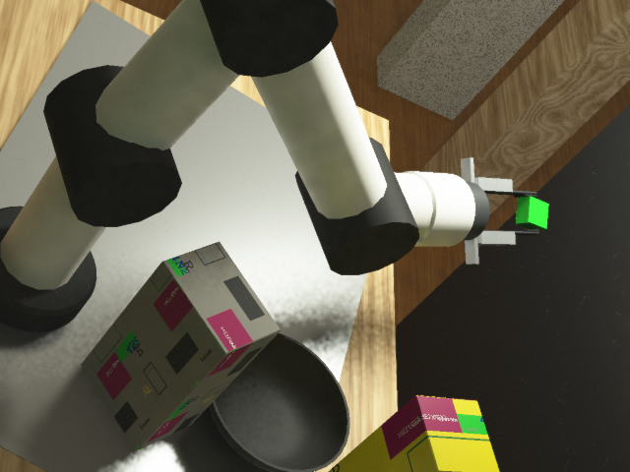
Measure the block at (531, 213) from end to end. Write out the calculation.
Actual span ≈ 3.3 cm
Endpoints: (531, 228), (533, 197)
Apparent span = √((533 - 531)² + (228 - 197)²) = 31 px
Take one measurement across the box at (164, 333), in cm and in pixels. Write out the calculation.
Actual span ≈ 11.4 cm
Endpoints: (131, 302), (223, 389)
Apparent span = √((223 - 131)² + (389 - 302)²) = 127 px
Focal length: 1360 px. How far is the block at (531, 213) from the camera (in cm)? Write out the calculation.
Distance from the camera = focal length · actual span / apparent span = 1360 · 3.3 / 31 = 144.8 cm
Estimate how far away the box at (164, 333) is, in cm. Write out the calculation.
Distance from the camera = focal length · actual span / apparent span = 1360 · 11.4 / 127 = 122.1 cm
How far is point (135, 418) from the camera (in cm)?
118.1
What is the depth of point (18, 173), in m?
1.308
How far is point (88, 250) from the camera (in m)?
1.176
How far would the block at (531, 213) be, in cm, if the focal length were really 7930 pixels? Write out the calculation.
Distance from the camera = focal length · actual span / apparent span = 7930 · 3.3 / 31 = 844.2 cm
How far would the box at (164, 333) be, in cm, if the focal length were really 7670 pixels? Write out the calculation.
Distance from the camera = focal length · actual span / apparent span = 7670 · 11.4 / 127 = 688.5 cm
